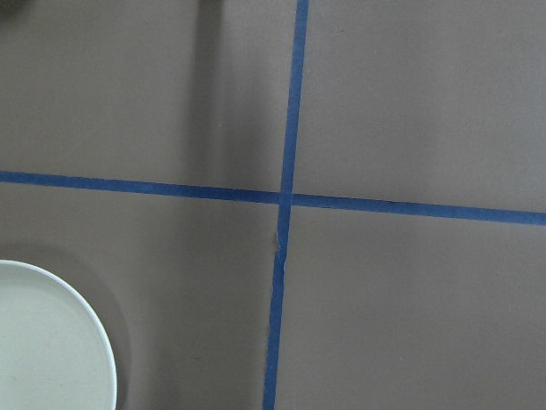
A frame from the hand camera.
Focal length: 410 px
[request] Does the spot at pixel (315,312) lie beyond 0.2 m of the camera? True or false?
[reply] True
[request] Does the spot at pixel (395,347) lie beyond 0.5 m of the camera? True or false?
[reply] False
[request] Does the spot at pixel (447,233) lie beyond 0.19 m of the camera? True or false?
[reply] True
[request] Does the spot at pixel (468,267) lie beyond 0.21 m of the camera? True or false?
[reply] True
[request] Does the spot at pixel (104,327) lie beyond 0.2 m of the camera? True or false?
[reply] True
